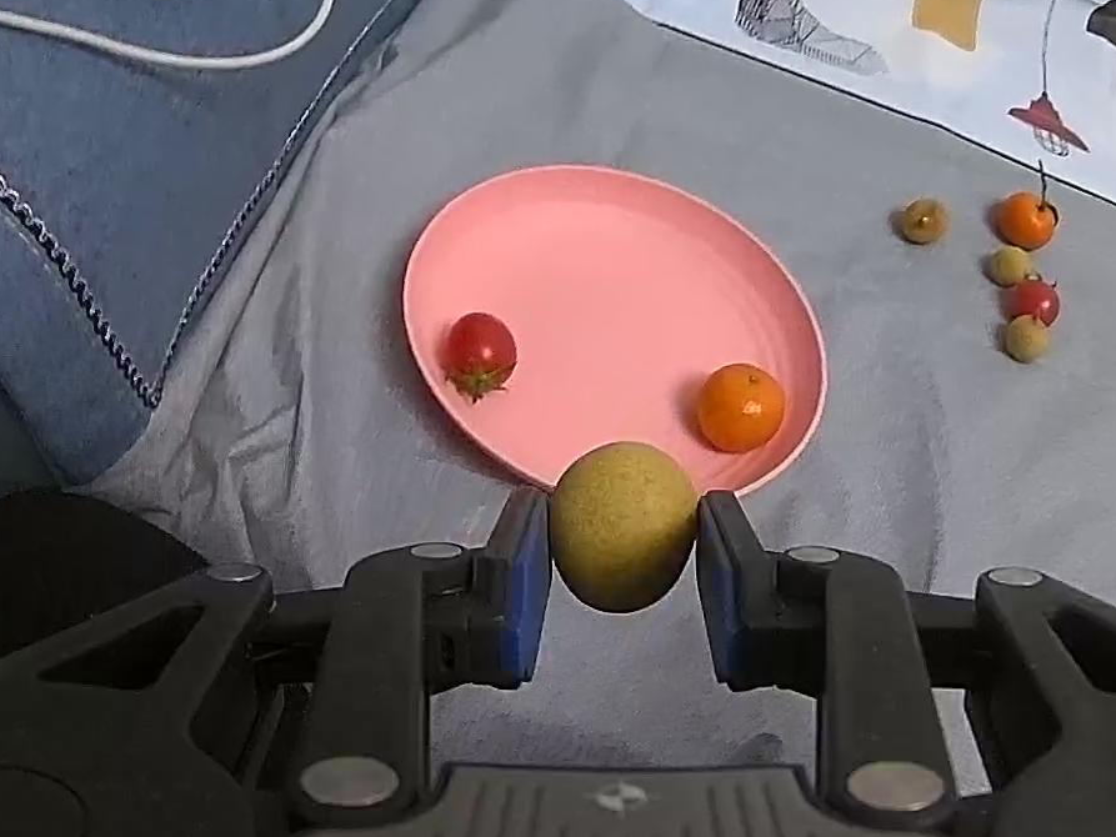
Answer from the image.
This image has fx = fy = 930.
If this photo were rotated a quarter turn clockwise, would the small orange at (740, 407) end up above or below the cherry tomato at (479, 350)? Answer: Below
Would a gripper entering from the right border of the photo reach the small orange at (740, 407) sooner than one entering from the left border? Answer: Yes
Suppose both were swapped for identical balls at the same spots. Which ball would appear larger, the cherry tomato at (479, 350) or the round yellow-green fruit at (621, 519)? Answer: The round yellow-green fruit
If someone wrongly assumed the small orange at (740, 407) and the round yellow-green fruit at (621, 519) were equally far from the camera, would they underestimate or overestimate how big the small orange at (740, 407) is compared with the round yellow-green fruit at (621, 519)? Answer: Underestimate
